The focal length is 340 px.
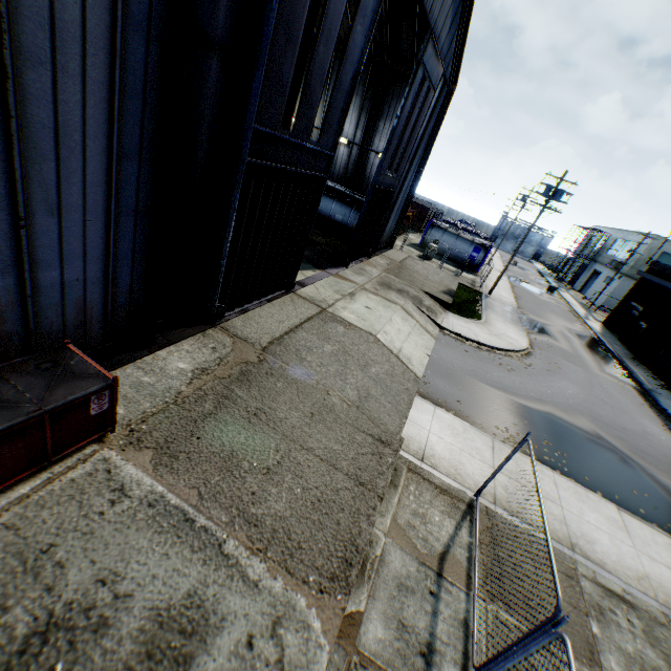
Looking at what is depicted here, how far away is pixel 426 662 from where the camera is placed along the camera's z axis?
495 cm

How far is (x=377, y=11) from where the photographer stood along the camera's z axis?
9.41 meters

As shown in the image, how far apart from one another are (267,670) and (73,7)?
8170 mm

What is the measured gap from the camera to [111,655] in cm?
359

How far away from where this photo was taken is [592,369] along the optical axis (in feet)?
69.0

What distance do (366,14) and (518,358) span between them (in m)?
16.1

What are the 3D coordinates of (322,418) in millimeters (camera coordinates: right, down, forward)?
(-305, 1938, 7801)

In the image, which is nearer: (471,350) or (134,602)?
(134,602)

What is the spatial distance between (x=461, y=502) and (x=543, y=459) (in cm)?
480

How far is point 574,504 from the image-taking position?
911 centimetres

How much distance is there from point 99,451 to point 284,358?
4.77m

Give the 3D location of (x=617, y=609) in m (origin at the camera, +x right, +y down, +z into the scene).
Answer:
(5.72, 5.57, 6.82)

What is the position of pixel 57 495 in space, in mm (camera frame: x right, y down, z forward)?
(-3873, 2225, 4668)

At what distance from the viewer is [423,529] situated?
22.4 ft

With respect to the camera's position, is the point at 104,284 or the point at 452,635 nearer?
the point at 452,635

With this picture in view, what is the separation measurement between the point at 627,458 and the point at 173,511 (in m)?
15.7

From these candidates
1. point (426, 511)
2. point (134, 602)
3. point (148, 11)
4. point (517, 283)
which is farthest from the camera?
point (517, 283)

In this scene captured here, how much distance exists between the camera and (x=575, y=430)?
13250mm

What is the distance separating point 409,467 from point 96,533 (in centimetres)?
623

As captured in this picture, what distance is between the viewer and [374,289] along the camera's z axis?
56.2ft

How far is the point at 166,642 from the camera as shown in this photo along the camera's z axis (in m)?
3.82

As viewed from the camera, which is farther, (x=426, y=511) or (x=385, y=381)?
(x=385, y=381)

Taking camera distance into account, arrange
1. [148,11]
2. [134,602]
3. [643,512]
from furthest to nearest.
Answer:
[643,512] > [148,11] > [134,602]
